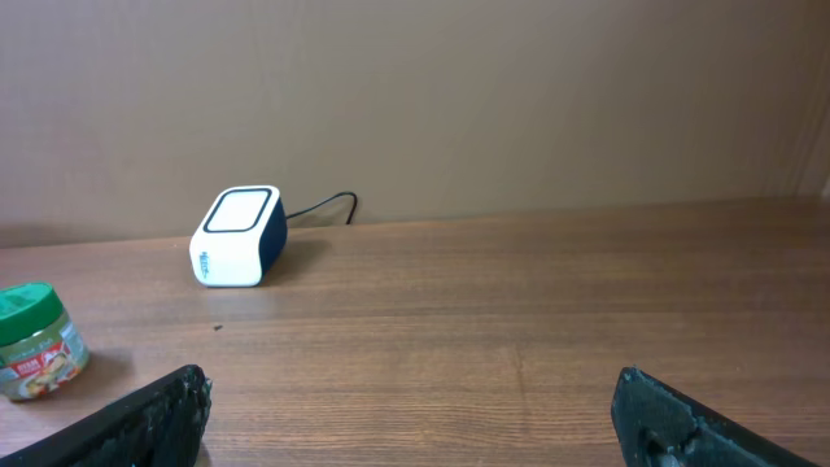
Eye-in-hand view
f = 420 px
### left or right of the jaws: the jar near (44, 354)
Left.

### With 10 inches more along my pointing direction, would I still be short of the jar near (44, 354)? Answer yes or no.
No.

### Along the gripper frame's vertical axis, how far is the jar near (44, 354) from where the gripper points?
Down: 6.8 inches.

